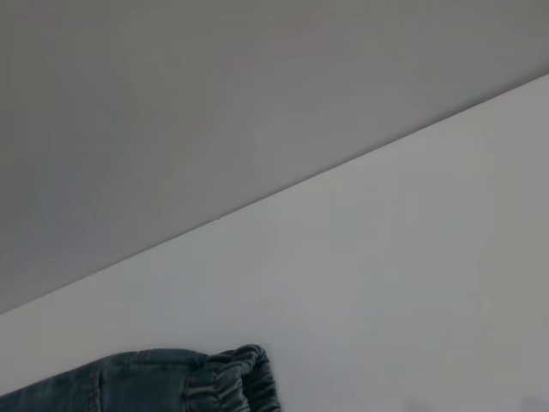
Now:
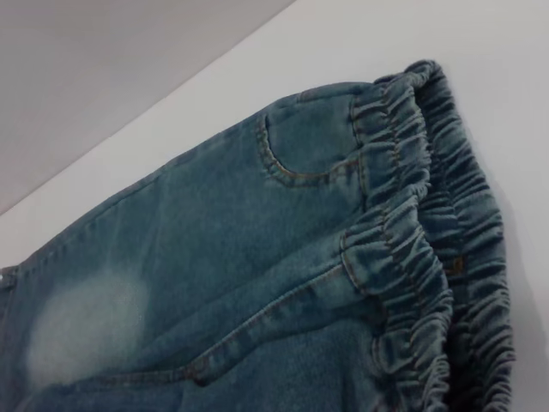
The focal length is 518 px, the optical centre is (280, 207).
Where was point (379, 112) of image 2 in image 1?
[211, 396]
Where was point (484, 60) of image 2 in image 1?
[300, 349]
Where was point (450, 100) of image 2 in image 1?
[272, 386]
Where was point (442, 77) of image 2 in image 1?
[266, 361]
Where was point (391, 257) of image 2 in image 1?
out of view
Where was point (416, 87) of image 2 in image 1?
[244, 376]
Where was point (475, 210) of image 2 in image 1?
out of view
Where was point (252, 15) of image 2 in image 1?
[97, 257]
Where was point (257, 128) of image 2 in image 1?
[90, 385]
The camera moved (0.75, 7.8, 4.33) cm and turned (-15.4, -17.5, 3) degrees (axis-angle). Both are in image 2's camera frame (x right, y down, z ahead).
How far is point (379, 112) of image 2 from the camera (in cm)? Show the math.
In image 1: (211, 396)
Lens distortion: small
With the camera's turn undone = (211, 396) rotated by (15.4, 17.5, -3) degrees = (377, 248)
Shift in y = 248 − 112 = 136 px
Pixels from centre = 248 − 207 = 41 px
Depth = (focal length × move down − pixels from centre × move ahead) / shift = (518 × 7.8 − 41 × 4.33) / 136 = (4040.4 − 177.53) / 136 = 3862.87 / 136 = 28.4 cm
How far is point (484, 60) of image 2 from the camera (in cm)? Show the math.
In image 1: (300, 349)
Lens distortion: small
With the camera's turn undone = (300, 349) rotated by (15.4, 17.5, -3) degrees = (467, 204)
Shift in y = 204 − 60 = 144 px
Pixels from centre = 204 − 207 = -3 px
Depth = (focal length × move down − pixels from centre × move ahead) / shift = (518 × 7.8 − (-3) × 4.33) / 144 = (4040.4 − (-12.99)) / 144 = 4053.39 / 144 = 28.1 cm
